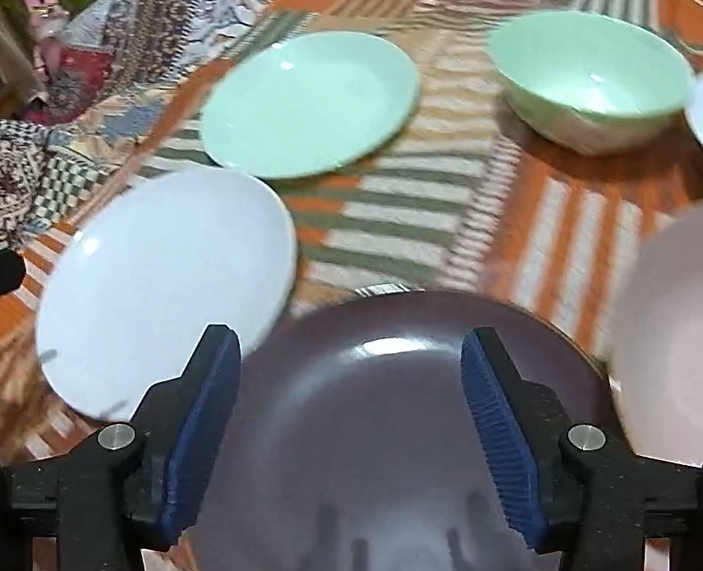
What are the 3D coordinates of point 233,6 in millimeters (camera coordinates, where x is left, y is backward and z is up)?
(208, -772, 482)

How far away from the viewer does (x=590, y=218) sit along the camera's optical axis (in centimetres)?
27.2

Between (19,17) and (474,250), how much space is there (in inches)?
70.06

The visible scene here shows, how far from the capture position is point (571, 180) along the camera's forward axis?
11.42 inches

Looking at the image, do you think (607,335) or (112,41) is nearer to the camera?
(607,335)

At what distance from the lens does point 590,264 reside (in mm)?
253

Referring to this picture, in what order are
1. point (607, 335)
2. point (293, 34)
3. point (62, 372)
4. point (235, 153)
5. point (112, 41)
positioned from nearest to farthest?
point (607, 335)
point (62, 372)
point (235, 153)
point (293, 34)
point (112, 41)

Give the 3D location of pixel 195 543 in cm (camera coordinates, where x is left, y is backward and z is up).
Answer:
(6.5, -19.1, -11.3)

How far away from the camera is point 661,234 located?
7.71 inches

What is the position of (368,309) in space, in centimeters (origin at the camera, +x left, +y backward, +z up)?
(-0.8, -25.6, -1.2)

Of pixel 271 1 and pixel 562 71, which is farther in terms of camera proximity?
pixel 271 1

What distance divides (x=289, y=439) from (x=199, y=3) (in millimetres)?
890

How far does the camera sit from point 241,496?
0.695 feet

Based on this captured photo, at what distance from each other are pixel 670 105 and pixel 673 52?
8.0cm

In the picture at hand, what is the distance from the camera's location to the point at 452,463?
210 mm

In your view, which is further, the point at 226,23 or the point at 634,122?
the point at 226,23

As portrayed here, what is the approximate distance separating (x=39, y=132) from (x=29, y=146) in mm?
32

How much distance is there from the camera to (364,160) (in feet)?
1.160

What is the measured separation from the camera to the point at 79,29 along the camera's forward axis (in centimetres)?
82.2

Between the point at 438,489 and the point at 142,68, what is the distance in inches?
35.91

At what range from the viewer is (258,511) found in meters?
0.208

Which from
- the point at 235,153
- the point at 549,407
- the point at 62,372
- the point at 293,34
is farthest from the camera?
the point at 293,34

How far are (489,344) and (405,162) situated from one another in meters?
0.246
